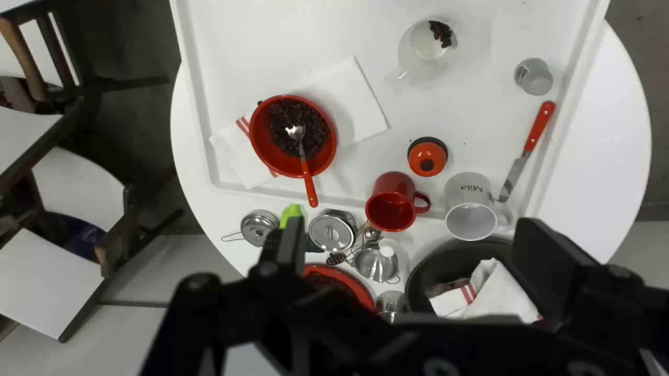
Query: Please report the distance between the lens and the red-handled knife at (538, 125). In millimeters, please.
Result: Roughly 620 millimeters.
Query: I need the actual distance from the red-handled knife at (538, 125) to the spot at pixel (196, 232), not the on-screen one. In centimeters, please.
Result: Around 194.3 centimeters, point to point.
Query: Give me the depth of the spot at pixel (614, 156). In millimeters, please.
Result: Roughly 638 millimeters from the viewpoint.
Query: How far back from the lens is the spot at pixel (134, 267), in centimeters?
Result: About 199.7 centimeters.
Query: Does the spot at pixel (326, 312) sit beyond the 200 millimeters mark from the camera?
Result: no
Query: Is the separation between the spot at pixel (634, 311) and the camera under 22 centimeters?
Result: yes
